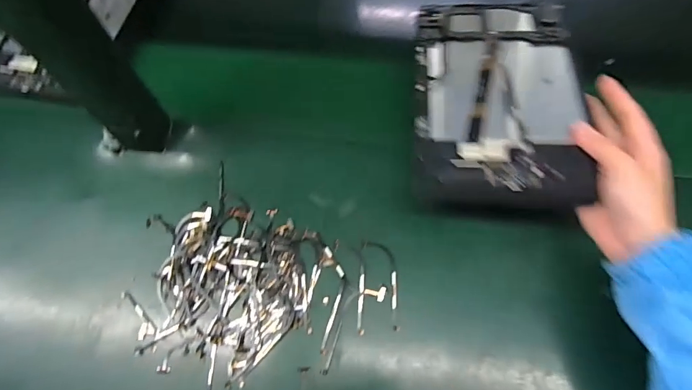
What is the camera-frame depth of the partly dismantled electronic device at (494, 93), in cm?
38.4
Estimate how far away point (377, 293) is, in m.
0.370
